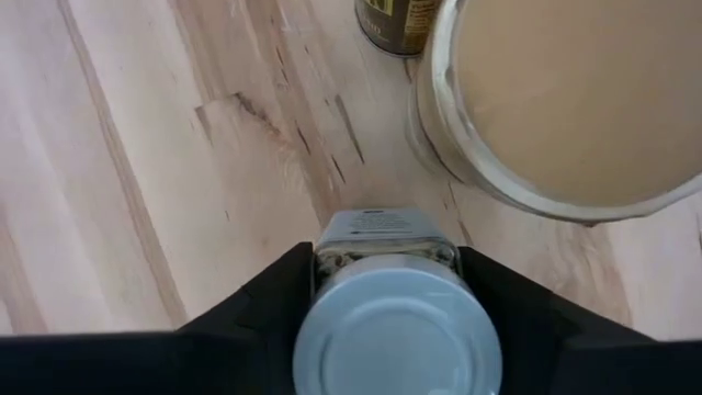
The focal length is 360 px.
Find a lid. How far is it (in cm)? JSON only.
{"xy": [398, 336], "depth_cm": 7.3}
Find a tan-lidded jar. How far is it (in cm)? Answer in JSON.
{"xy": [452, 148], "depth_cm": 6.8}
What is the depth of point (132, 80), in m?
0.183
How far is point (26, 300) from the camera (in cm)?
20.5
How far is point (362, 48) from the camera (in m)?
0.171
